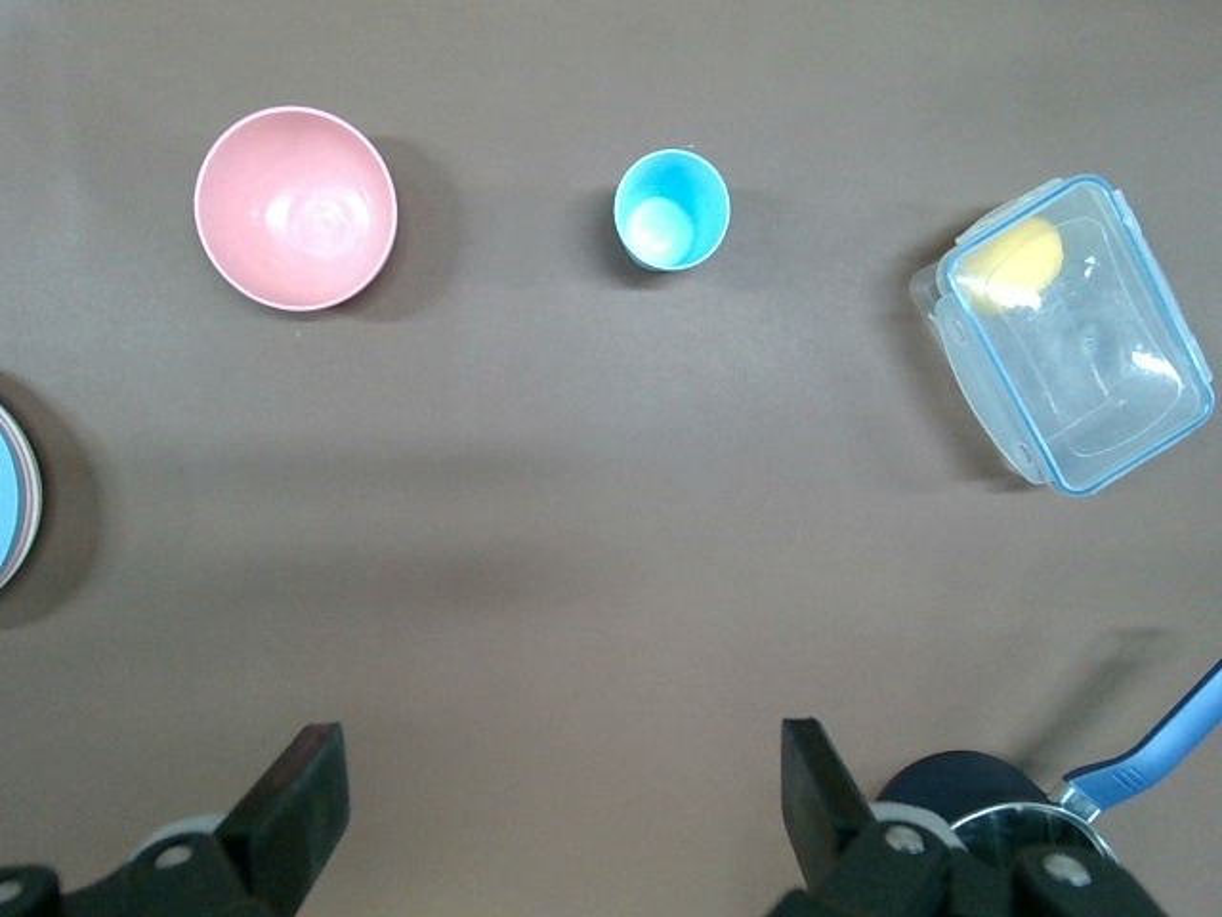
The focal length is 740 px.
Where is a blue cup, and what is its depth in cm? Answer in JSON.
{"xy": [673, 199], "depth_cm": 54.9}
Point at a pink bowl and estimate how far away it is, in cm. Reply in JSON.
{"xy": [294, 191], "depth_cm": 53.5}
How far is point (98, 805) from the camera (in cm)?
59.1
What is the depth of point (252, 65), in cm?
53.8
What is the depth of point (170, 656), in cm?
58.2
